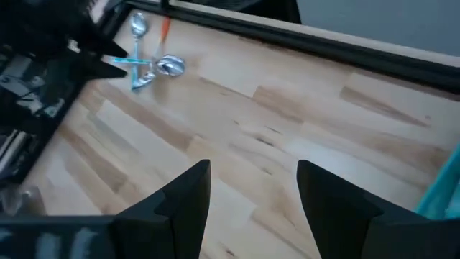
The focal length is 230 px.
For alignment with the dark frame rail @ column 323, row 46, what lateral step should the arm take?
0.117 m to the right

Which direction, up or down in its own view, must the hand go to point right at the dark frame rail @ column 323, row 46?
up

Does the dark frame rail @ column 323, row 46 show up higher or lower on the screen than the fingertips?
higher

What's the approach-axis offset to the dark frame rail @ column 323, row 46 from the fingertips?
0.255 m

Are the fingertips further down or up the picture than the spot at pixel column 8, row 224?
up

